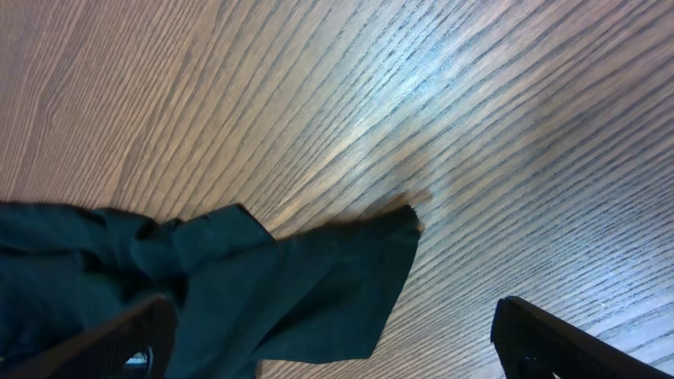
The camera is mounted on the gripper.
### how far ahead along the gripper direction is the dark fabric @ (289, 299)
4.1 in.

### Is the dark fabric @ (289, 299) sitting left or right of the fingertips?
Left.

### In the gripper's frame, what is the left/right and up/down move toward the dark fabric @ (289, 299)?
Left 1.2 in and down 3.6 in.

